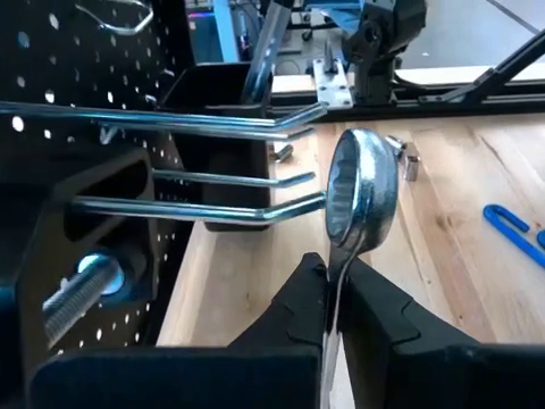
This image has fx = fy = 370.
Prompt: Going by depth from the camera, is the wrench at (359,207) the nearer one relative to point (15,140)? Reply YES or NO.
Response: YES

